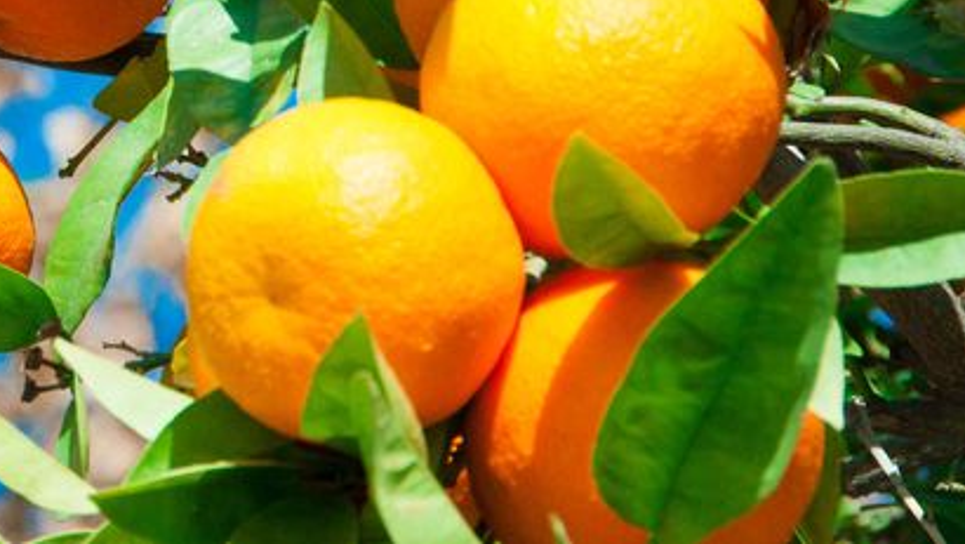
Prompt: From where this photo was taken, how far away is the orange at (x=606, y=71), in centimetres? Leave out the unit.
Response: 82.1

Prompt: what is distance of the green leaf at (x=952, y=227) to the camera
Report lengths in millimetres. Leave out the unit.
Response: 808

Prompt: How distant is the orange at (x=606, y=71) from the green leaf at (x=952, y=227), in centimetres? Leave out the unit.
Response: 7.8

